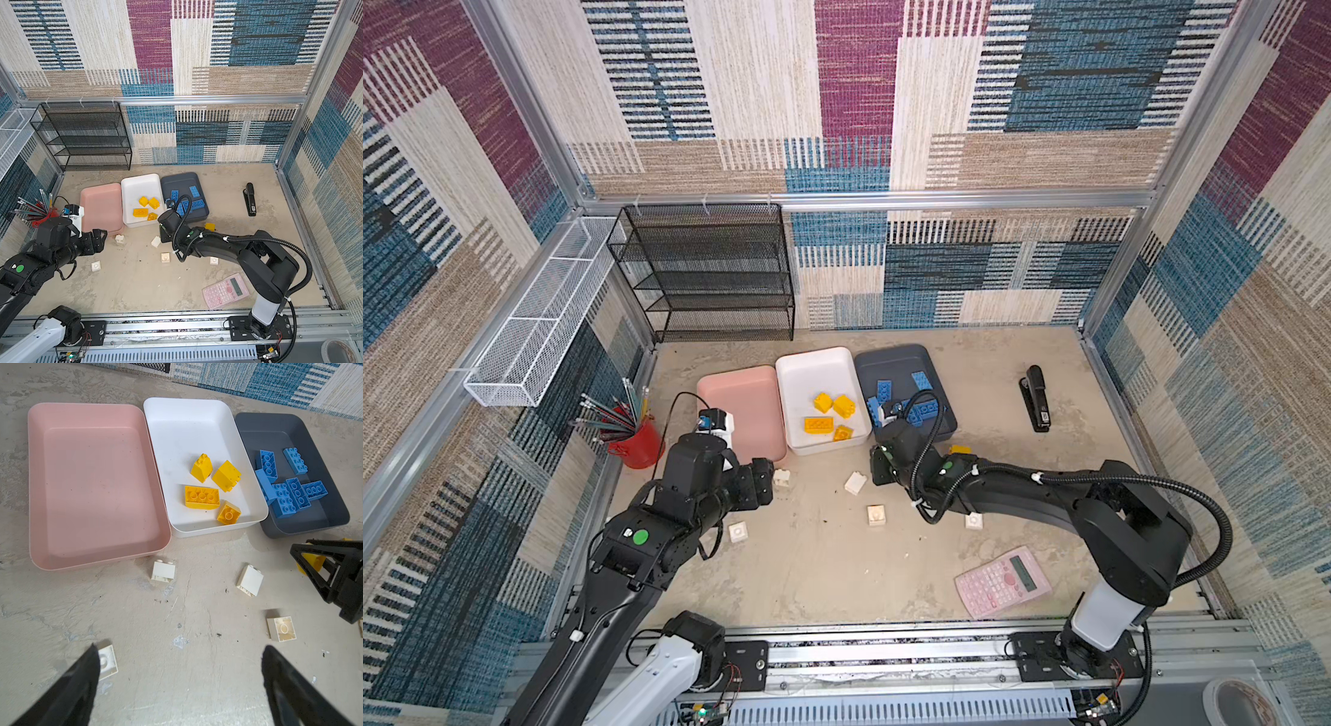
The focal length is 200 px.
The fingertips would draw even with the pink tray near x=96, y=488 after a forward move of 0.284 m.
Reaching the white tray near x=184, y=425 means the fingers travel 0.016 m to the right, 0.094 m up and 0.435 m forward.
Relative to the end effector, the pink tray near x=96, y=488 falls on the left.
